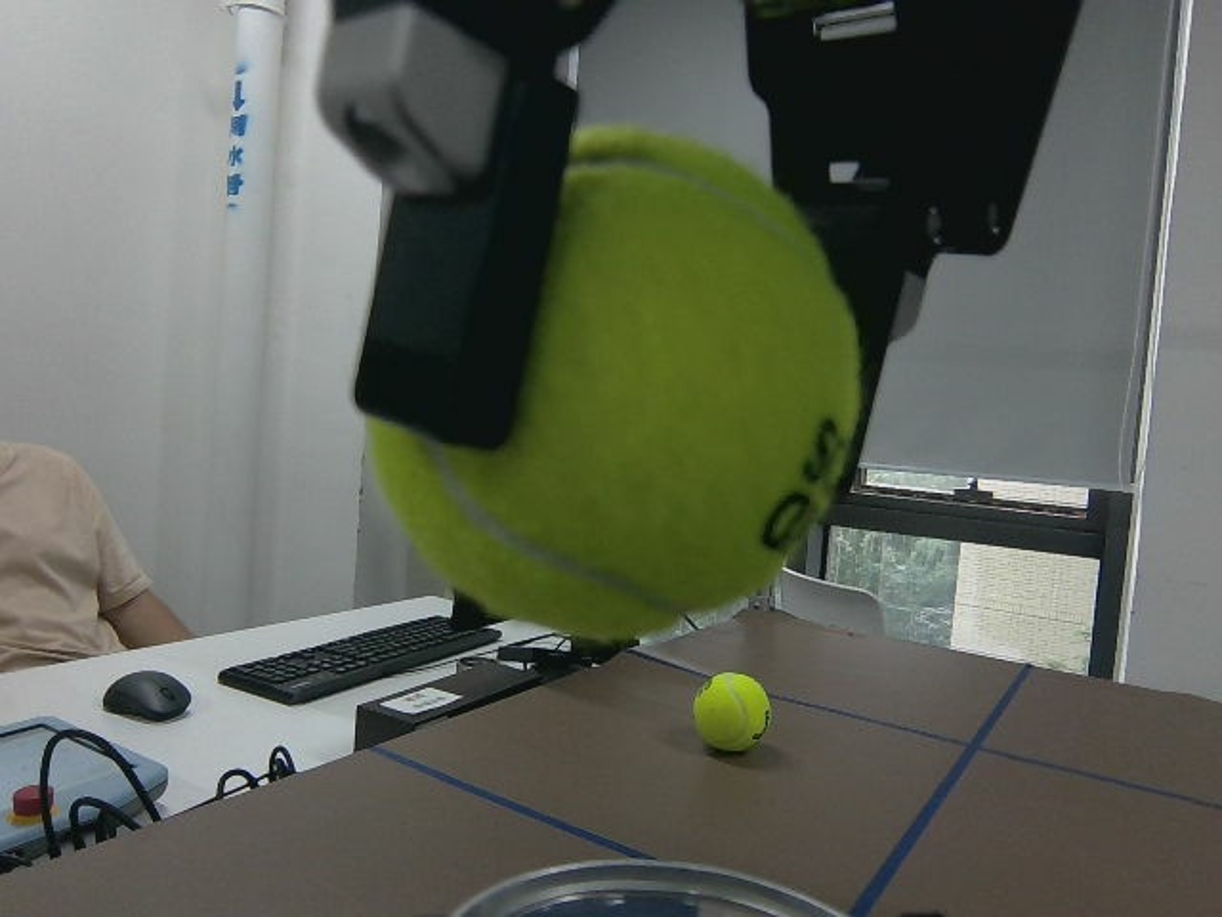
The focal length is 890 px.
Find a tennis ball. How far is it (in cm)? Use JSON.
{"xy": [673, 457], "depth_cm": 11.0}
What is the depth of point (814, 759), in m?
0.785
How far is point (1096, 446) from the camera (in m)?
2.190
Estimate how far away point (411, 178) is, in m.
0.095
